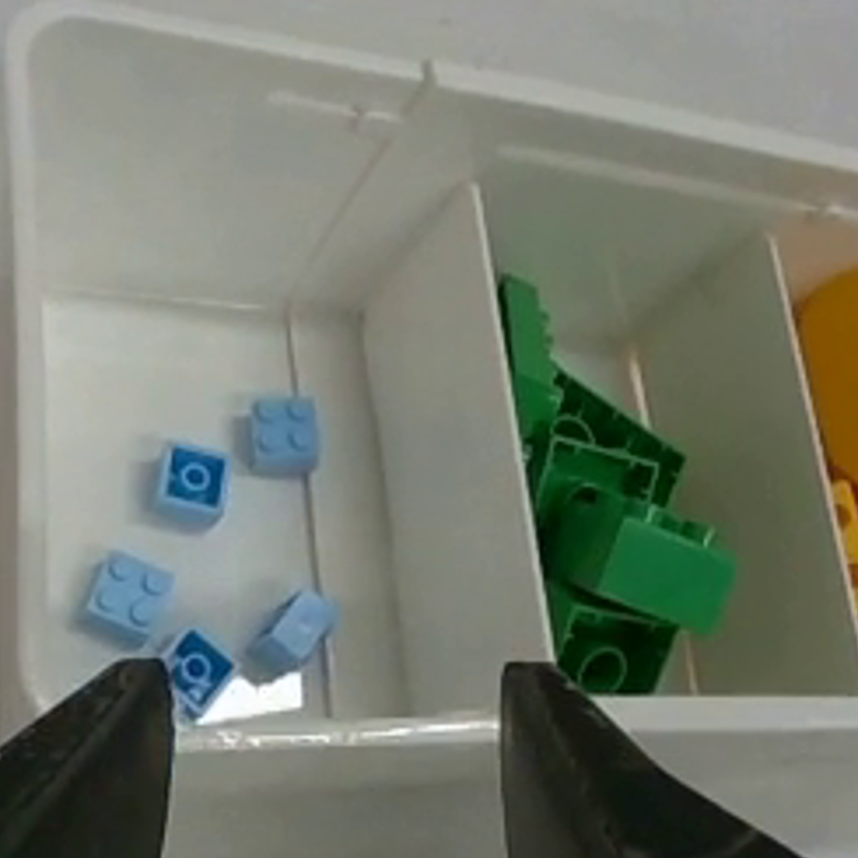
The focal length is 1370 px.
<question>If your gaze crosses the photo side to side and lands on the green lego at [621, 548] earlier than the blue lego at [131, 590], which edge is it heading toward, right or left?</question>
<answer>left</answer>
<question>Suppose each object is pasted where the other one was. Is the green lego at [621, 548] now to the right or left of the light-blue cube brick at [302, 625]?</question>
<answer>left</answer>
<question>Suppose the light-blue cube brick at [302, 625] and the blue lego at [131, 590] swapped positions. From the camera's view, which side of the blue lego at [131, 590] would the light-blue cube brick at [302, 625] sit on, left or right?</question>
<answer>left</answer>
